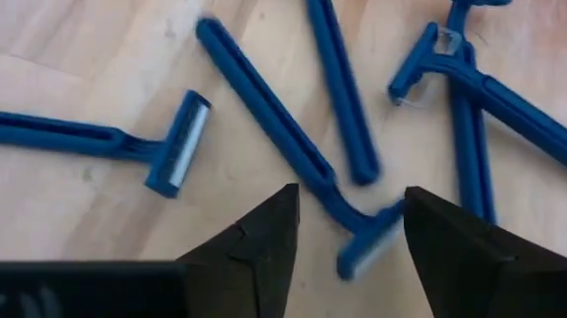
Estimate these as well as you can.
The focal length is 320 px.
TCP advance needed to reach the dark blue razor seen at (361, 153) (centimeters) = 2
